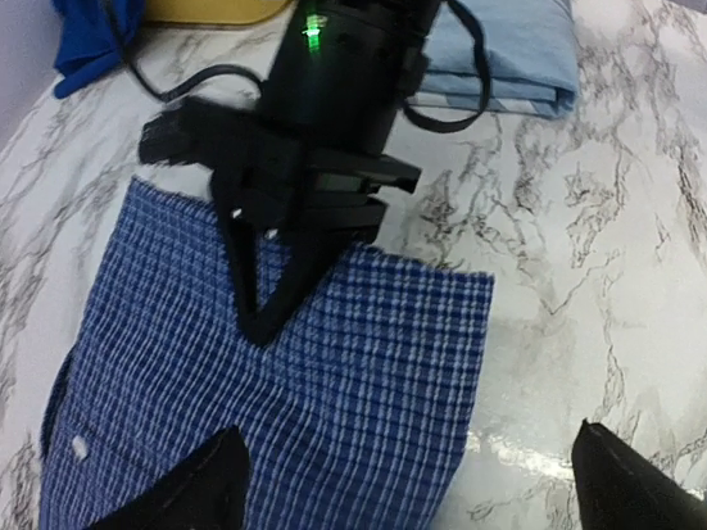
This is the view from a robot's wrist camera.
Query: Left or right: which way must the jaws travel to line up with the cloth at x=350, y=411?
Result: Left, that's it.
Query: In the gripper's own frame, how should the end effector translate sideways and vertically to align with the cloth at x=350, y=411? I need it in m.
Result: You'd move 0.025 m to the left and 0.056 m down.
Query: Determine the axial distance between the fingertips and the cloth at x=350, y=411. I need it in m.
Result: I'd say 0.064 m.
